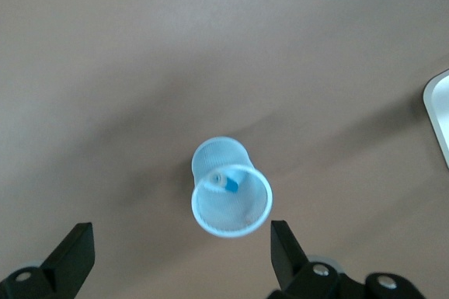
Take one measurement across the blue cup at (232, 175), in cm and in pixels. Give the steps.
Actual size ≈ 12.8 cm
Endpoints: (232, 138), (232, 237)
Apparent size = 237 - 138 = 99 px
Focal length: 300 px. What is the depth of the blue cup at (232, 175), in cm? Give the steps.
Distance = focal length × actual size / apparent size = 300 × 12.8 / 99 = 38.8 cm
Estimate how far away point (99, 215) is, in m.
0.44
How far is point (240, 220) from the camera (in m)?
0.37
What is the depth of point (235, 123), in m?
0.41
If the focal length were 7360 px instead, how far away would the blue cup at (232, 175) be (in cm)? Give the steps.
Distance = focal length × actual size / apparent size = 7360 × 12.8 / 99 = 951.6 cm
